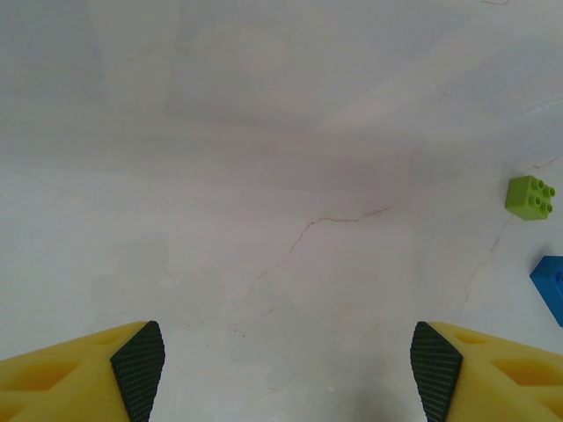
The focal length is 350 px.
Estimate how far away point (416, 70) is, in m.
0.297
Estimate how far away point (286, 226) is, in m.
0.237
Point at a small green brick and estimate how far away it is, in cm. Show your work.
Pixel: (530, 194)
Opposite edges: (526, 220), (533, 176)
Apparent span = √((533 - 526)² + (220 - 176)²) = 45 px
True span ≈ 4.2 cm
Distance from the camera = focal length · true span / apparent span = 350 · 4.2 / 45 = 32.7 cm
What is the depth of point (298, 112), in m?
0.250
